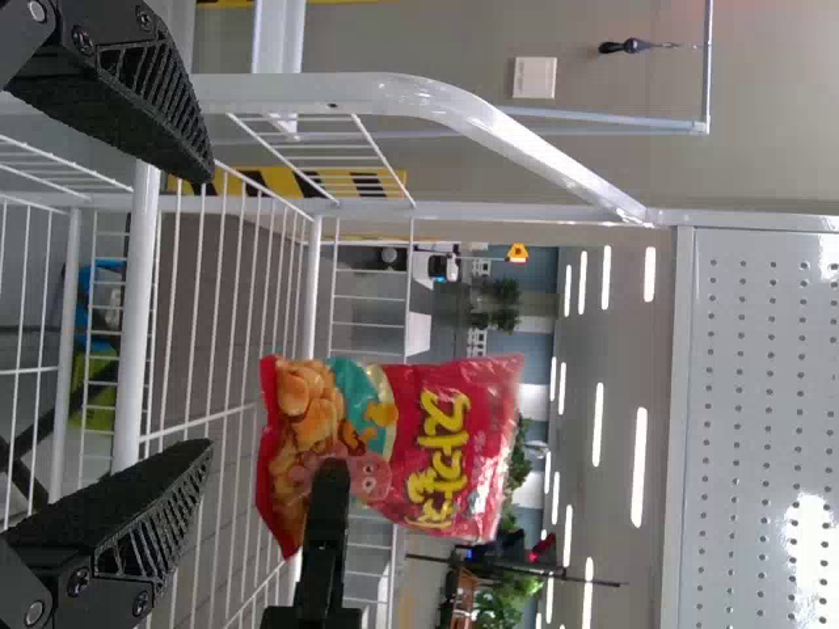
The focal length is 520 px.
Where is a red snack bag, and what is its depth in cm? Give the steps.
Location: (424, 433)
Edges: (260, 456), (507, 456)
Size in pixels = 507 − 260 = 247 px
Actual size ≈ 19.4 cm
Depth = focal length × actual size / size in pixels = 520 × 19.4 / 247 = 40.8 cm
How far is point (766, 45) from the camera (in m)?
1.383
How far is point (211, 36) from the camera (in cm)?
166.1
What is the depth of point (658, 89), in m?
1.431
